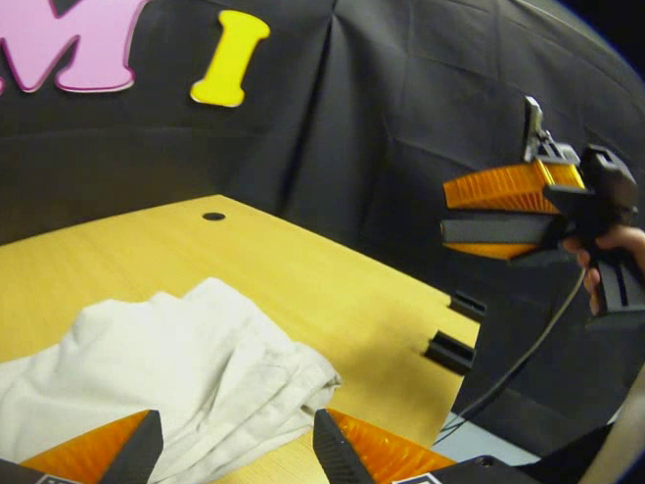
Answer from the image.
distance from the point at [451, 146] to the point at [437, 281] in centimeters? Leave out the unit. 42.0
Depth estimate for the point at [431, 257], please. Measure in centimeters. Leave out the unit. 84.7
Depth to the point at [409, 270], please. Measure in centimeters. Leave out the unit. 87.5
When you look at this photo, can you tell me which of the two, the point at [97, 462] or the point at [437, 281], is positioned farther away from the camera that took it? point at [437, 281]
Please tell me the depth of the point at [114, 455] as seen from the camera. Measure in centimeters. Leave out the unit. 6.2
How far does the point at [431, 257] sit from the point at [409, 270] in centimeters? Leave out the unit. 7.8
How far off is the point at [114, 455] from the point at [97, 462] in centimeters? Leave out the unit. 0.9
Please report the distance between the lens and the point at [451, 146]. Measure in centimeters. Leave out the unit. 75.5
